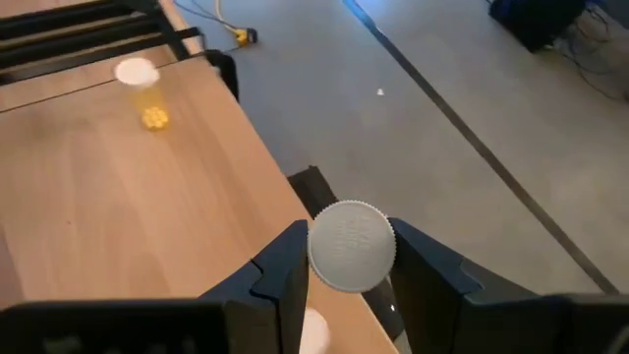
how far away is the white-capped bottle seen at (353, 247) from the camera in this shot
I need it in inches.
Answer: Approximately 3.6 inches.
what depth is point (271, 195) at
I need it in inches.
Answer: Approximately 10.7 inches.
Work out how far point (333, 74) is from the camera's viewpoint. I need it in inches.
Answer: Approximately 69.1 inches.
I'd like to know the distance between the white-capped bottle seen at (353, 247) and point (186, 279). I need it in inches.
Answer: Approximately 7.2 inches.
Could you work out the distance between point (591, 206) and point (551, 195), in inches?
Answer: Approximately 9.3 inches.
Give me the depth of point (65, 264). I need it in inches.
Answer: Approximately 8.7 inches.
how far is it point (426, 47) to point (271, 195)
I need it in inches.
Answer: Approximately 81.0 inches.
